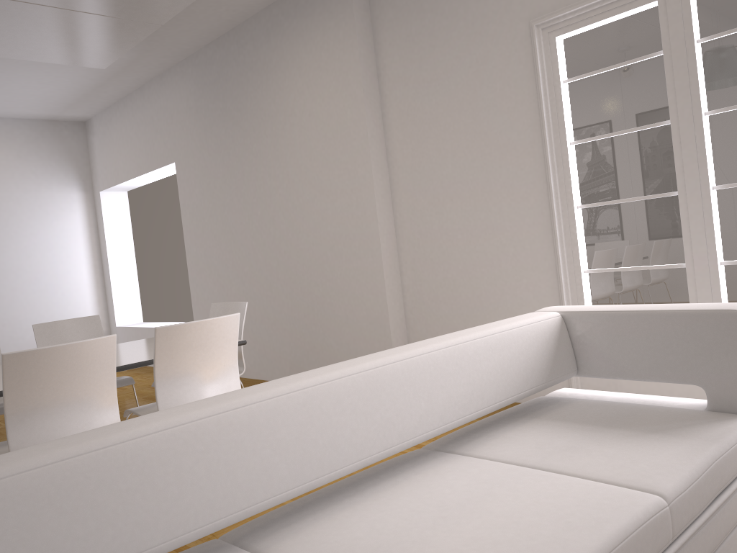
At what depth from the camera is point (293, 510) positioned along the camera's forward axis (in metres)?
1.66

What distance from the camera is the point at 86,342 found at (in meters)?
2.81

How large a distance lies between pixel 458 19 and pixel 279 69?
6.27 feet

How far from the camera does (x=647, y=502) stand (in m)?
1.48

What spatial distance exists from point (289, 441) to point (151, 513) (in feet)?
1.19

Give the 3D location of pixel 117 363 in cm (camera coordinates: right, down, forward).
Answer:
(-136, 54, 345)

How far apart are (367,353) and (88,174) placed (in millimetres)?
5972

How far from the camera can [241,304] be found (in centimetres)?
440

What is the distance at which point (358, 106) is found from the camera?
5.09m

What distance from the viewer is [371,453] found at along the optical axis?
67.2 inches

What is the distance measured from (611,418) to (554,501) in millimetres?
709

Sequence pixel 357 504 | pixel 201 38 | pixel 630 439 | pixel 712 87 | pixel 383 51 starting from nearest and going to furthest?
1. pixel 357 504
2. pixel 630 439
3. pixel 712 87
4. pixel 383 51
5. pixel 201 38

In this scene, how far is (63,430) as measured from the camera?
2.80m

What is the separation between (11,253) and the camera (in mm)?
8456

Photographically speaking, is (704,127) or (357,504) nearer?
(357,504)

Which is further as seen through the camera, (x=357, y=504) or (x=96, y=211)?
(x=96, y=211)

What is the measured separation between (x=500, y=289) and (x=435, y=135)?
1260 mm

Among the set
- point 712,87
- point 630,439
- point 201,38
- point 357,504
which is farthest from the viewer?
point 201,38

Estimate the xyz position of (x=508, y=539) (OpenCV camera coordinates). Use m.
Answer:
(0.30, 0.59, 1.36)

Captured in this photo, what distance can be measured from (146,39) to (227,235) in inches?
82.1

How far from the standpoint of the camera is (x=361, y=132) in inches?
200

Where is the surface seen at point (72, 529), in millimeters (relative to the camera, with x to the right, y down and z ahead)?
(-556, 500, 1197)

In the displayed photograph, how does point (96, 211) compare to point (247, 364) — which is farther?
point (96, 211)
